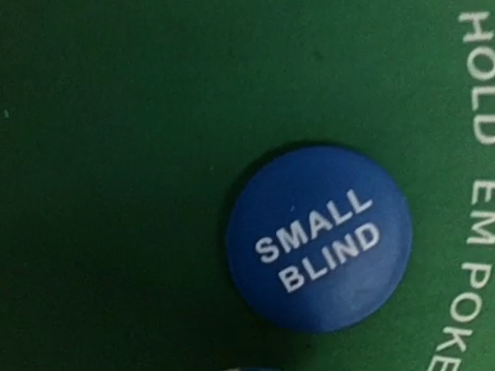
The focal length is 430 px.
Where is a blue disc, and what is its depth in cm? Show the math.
Location: (320, 226)
Opposite edges: (319, 146), (319, 332)
Apparent size = 332 − 146 = 186 px
Real size ≈ 4.8 cm
Depth = focal length × real size / apparent size = 430 × 4.8 / 186 = 11.1 cm
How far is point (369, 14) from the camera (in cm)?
10.6
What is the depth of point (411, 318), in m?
0.11
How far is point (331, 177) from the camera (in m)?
0.10
